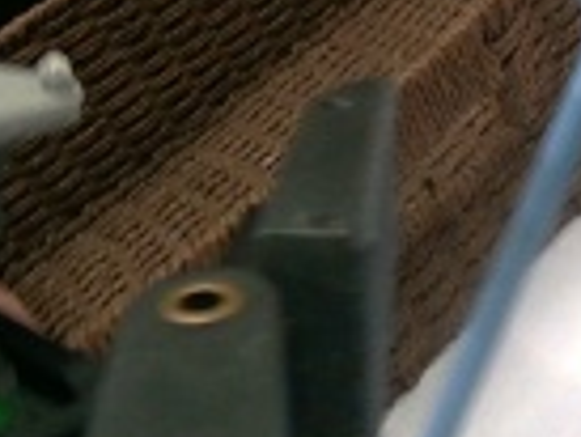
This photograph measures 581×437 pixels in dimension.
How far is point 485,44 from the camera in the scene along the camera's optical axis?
306mm

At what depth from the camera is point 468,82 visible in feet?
1.013

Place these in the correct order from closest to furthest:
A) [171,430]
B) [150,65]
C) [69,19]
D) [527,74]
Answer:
[171,430] < [527,74] < [69,19] < [150,65]

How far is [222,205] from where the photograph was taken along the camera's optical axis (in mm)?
494

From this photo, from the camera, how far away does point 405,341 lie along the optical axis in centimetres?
34.3

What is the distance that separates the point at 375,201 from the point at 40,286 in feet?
1.504

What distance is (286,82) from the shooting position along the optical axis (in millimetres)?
547

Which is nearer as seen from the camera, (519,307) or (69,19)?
(519,307)

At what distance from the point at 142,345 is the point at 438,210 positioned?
26.1cm

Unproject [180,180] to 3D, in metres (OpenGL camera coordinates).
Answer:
(-0.059, 0.022, -0.530)

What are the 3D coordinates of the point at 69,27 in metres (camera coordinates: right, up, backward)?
(-0.113, 0.100, -0.497)

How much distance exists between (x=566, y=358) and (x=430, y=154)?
0.289 feet

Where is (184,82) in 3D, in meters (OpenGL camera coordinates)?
(-0.059, 0.079, -0.541)

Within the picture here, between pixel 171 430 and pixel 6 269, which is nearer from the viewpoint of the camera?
pixel 171 430

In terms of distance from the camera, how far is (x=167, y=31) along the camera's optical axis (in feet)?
1.721

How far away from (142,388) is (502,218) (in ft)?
0.965

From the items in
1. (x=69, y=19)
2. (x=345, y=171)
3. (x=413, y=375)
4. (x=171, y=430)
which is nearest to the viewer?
(x=171, y=430)

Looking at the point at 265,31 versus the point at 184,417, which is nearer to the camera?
the point at 184,417

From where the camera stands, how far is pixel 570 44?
1.074 feet

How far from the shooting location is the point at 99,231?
531mm

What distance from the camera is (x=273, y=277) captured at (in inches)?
3.07

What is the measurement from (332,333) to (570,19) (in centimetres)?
27.6

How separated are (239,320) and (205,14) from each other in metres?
0.475
